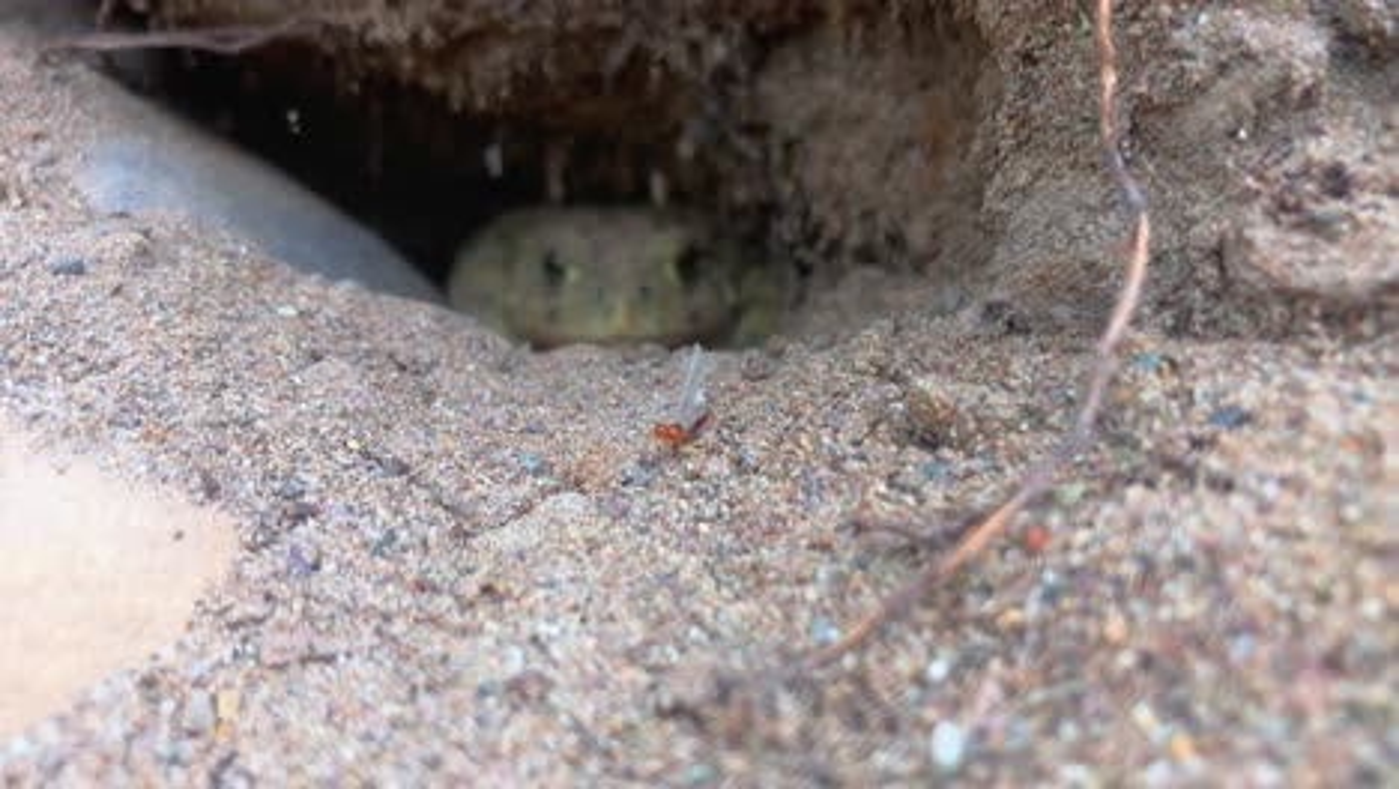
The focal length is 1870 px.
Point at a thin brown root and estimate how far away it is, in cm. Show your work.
Position in the image: (186, 37)
Edges: (46, 46), (312, 22)
Size in pixels = √((312 − 46)² + (46 − 22)²) = 267 px
Physical size ≈ 4.1 cm
Distance = focal length × physical size ÷ size in pixels = 1870 × 4.1 ÷ 267 = 28.7 cm
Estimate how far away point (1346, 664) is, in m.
0.17
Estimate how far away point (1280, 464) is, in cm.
18.4
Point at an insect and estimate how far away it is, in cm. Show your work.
Position in the image: (689, 404)
Edges: (677, 446), (703, 351)
Size in pixels = √((703 − 677)² + (446 − 351)²) = 98 px
Physical size ≈ 1.2 cm
Distance = focal length × physical size ÷ size in pixels = 1870 × 1.2 ÷ 98 = 22.9 cm
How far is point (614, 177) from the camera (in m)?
0.34
